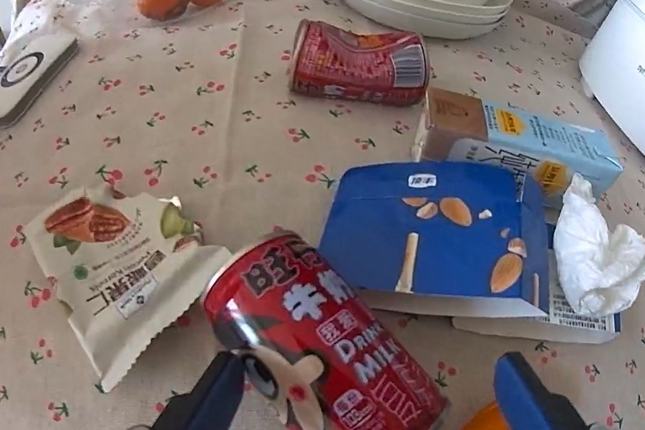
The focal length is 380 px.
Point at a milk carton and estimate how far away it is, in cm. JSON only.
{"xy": [526, 143], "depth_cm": 17.2}
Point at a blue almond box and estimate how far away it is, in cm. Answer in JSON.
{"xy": [435, 236], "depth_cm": 15.7}
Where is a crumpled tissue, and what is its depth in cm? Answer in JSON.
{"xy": [599, 256], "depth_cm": 14.3}
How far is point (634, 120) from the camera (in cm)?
27.9
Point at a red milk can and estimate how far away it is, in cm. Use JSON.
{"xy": [322, 359], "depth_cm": 10.9}
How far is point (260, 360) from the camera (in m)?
0.11
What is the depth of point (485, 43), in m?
0.31
